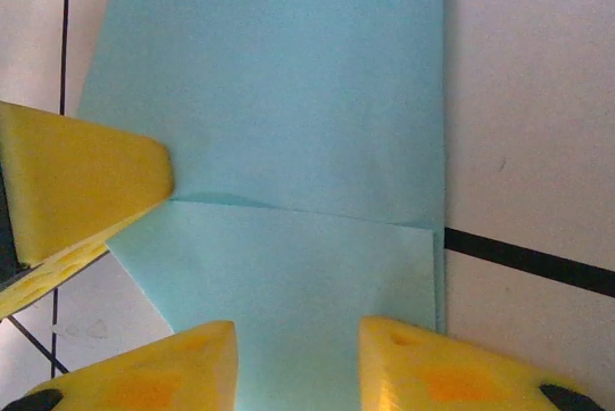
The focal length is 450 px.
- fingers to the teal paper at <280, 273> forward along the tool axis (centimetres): 1.9
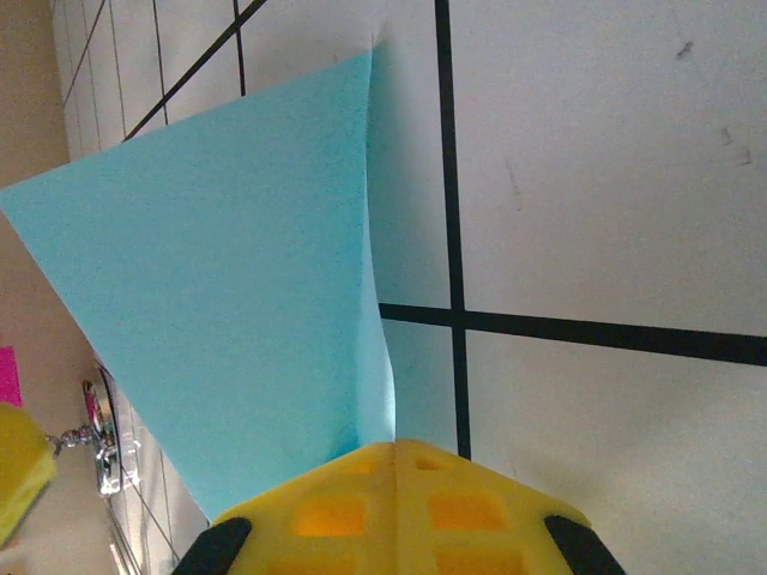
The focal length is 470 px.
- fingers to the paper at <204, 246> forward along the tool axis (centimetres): 3.4
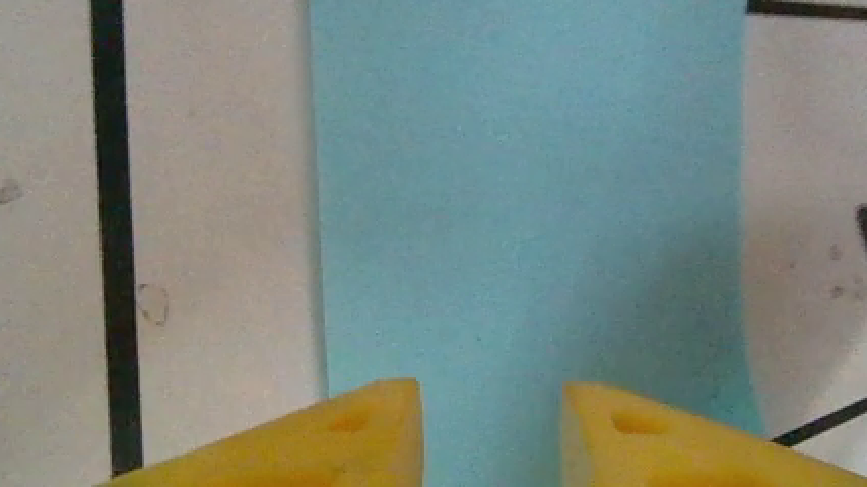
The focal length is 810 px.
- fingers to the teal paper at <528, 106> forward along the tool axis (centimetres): 5.8
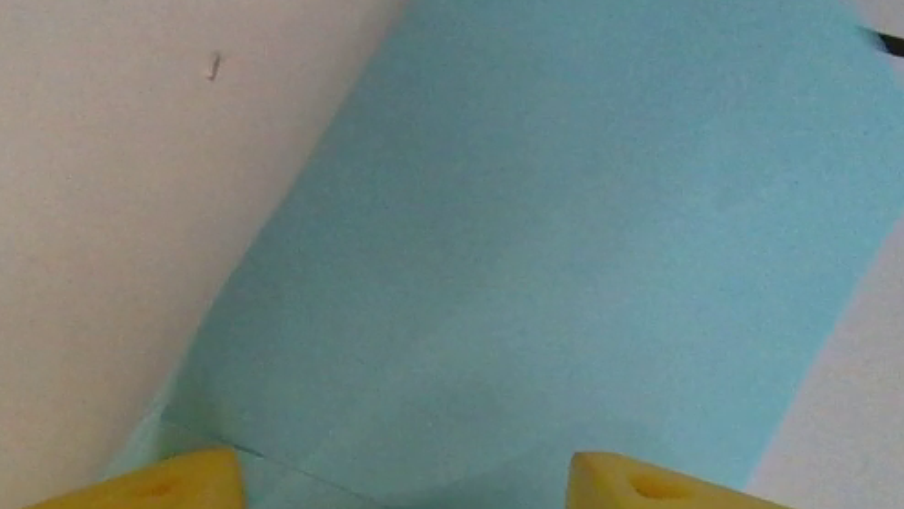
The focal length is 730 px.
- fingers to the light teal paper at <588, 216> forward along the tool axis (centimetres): 3.9
